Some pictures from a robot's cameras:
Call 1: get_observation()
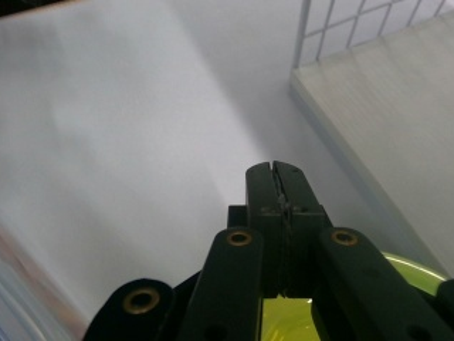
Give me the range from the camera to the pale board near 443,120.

Estimated at 17 centimetres.

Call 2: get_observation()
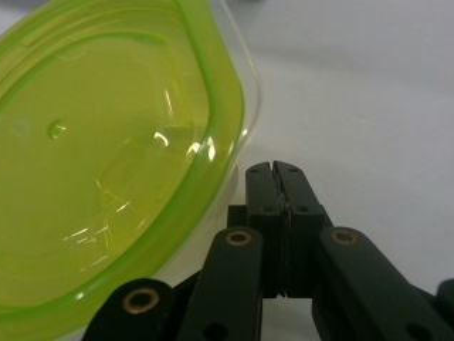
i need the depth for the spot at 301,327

Close to 12 centimetres.

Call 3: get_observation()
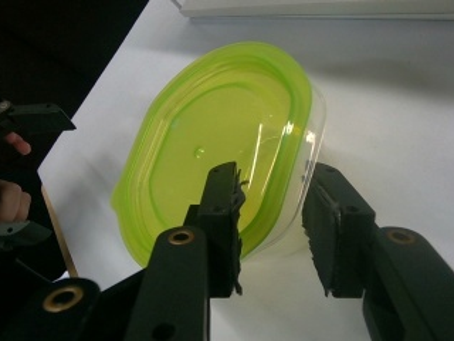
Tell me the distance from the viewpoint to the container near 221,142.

I'd say 14 centimetres.

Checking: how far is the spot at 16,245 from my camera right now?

Roughly 20 centimetres from the viewpoint.

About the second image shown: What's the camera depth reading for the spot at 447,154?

Somewhere near 12 centimetres.

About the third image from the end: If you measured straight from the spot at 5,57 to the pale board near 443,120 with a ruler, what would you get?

Roughly 30 centimetres in a straight line.

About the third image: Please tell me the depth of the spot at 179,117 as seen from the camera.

Estimated at 16 centimetres.

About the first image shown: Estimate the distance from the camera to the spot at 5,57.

Close to 23 centimetres.

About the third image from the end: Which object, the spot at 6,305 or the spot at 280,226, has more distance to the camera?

The spot at 6,305, I'd say.

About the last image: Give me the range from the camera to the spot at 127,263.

Roughly 24 centimetres.

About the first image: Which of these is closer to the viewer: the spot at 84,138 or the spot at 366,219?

The spot at 366,219.

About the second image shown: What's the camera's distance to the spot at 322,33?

Looks like 15 centimetres.

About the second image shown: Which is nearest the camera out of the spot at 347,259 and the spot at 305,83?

That would be the spot at 347,259.

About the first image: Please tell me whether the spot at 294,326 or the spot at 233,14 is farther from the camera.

I think the spot at 233,14.

